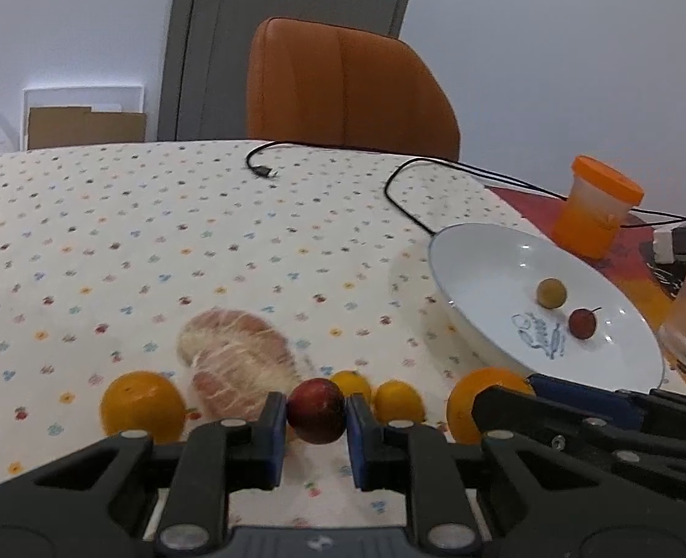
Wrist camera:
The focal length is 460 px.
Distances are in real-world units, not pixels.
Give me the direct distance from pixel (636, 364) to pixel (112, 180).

about 476 mm

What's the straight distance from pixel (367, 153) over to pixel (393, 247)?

about 244 mm

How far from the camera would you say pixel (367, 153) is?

about 591 mm

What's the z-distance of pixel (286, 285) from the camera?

about 311 mm

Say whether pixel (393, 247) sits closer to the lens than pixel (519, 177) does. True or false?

true

